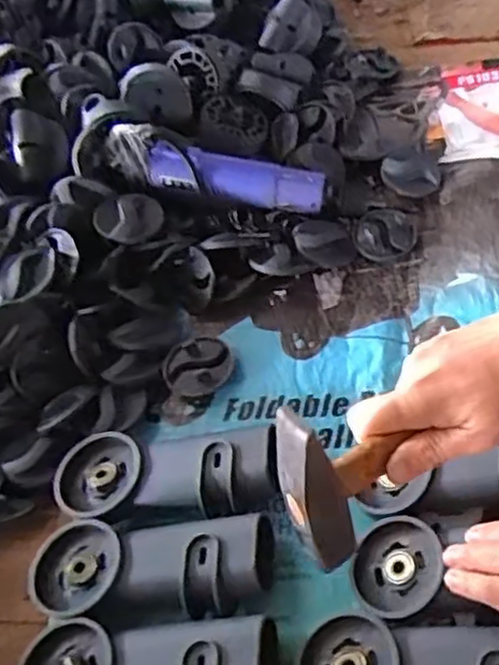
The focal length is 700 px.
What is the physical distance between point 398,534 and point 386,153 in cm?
38.0

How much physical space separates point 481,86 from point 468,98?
0.019 m

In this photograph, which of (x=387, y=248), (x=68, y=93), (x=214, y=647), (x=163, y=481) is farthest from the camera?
(x=68, y=93)

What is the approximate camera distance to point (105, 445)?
566 mm

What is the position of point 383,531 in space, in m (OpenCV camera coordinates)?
(0.094, 0.138, 0.469)

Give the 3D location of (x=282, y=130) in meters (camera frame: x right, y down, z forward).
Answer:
(0.039, -0.197, 0.707)

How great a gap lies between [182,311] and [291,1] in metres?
0.382

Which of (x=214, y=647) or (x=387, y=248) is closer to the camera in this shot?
(x=214, y=647)

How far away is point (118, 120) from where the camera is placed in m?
0.676

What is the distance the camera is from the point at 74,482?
1.822ft

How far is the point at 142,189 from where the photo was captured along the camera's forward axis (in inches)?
26.94

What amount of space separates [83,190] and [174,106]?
0.430 feet

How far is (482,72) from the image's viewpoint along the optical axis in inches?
28.88

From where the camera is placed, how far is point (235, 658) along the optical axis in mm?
432

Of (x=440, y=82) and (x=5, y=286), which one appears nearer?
(x=5, y=286)

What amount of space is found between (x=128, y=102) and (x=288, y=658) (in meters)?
0.513

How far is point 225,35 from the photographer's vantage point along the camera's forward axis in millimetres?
835

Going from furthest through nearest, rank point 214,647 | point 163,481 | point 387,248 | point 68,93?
point 68,93, point 387,248, point 163,481, point 214,647

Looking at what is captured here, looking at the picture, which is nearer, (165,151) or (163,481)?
(163,481)

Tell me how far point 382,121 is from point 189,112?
19.6 cm

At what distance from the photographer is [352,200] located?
25.98 inches

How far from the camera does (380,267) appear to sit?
0.625 meters

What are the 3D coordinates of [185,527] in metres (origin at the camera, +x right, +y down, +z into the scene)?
(-0.040, 0.136, 0.501)
